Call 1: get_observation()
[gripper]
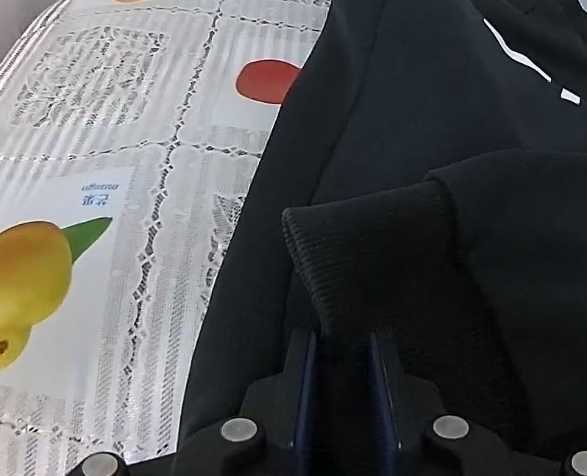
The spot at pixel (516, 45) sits 24.0 cm from the camera.
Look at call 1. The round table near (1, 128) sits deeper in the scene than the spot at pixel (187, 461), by 12.0 cm.
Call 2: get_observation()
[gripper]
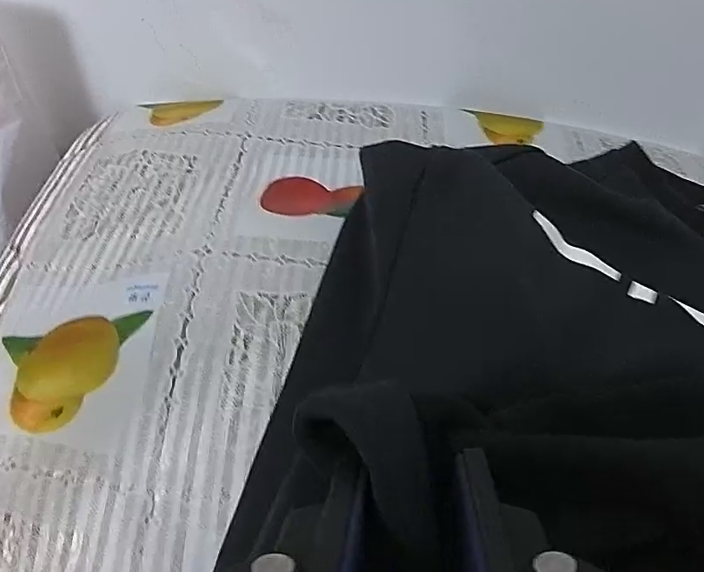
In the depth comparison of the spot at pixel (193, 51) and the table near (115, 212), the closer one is the table near (115, 212).
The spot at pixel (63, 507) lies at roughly 17.9 cm from the camera.
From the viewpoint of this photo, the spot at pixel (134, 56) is 37.5 cm away.
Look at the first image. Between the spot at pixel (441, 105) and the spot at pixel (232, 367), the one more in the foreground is the spot at pixel (232, 367).
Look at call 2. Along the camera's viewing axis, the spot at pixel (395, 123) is 37.1 cm out.
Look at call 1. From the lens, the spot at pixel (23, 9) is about 27.1 cm away.
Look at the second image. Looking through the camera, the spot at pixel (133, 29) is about 35.9 cm away.
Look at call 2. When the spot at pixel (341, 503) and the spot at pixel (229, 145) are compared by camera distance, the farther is the spot at pixel (229, 145).
